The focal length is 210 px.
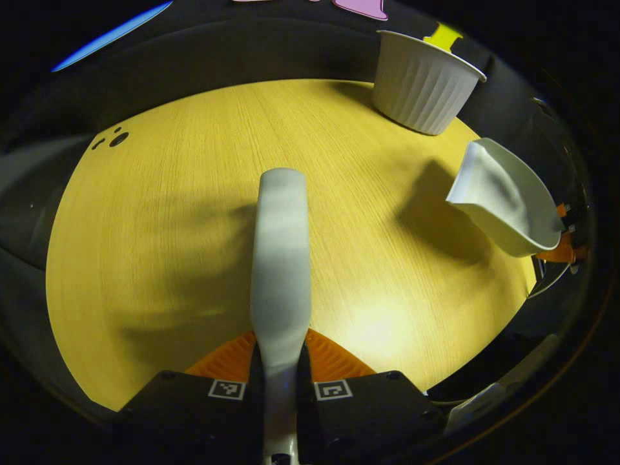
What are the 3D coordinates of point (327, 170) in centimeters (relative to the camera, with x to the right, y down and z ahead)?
(2.4, -8.7, 24.7)

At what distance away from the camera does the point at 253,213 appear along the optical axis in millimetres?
211

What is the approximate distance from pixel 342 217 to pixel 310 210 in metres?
0.036

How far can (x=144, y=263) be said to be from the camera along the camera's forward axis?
171 millimetres

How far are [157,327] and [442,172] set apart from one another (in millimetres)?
462

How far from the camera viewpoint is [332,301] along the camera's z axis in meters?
0.184

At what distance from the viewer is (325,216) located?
0.723 feet

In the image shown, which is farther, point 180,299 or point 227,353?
point 180,299

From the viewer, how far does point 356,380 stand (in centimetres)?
6.9

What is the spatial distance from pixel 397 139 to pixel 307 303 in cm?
33.3

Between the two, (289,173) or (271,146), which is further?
(271,146)

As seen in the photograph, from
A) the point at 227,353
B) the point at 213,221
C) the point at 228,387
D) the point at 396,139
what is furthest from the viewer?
the point at 396,139

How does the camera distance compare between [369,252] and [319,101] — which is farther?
[319,101]

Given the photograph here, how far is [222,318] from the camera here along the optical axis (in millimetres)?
163

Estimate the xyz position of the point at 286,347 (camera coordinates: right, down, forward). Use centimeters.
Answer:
(-1.0, 7.2, 9.7)

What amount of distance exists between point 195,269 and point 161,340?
0.097m

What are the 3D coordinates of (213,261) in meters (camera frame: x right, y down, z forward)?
(-0.095, 0.032, 0.186)

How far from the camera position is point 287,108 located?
300mm

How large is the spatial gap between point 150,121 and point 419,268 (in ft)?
1.761

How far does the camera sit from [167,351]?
0.136 meters

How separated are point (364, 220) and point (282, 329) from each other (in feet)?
0.541

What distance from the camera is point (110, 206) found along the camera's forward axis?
0.612 feet

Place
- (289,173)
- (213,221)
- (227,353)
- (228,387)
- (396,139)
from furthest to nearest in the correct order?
(396,139), (213,221), (289,173), (227,353), (228,387)
